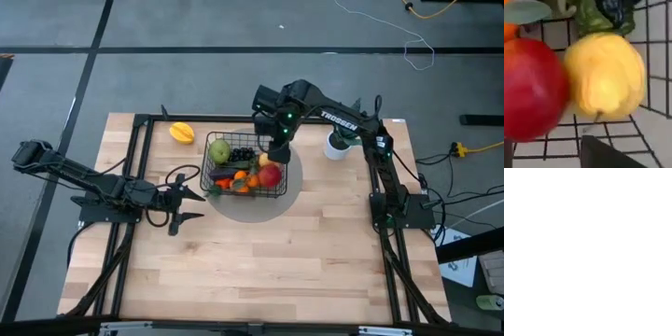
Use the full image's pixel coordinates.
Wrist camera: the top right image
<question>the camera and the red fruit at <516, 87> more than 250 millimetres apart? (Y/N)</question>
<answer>N</answer>
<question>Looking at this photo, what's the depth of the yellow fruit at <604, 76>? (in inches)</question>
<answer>About 8.1 inches from the camera.</answer>
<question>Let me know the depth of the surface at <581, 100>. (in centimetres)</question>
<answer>It's roughly 21.2 centimetres from the lens.</answer>
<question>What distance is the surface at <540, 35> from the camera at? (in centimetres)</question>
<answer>The surface at <540, 35> sits about 26.6 centimetres away.</answer>
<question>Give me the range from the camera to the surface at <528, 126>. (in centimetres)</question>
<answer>It's 20.2 centimetres away.</answer>
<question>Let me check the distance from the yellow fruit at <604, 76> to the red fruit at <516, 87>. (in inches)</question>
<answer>About 2.4 inches apart.</answer>
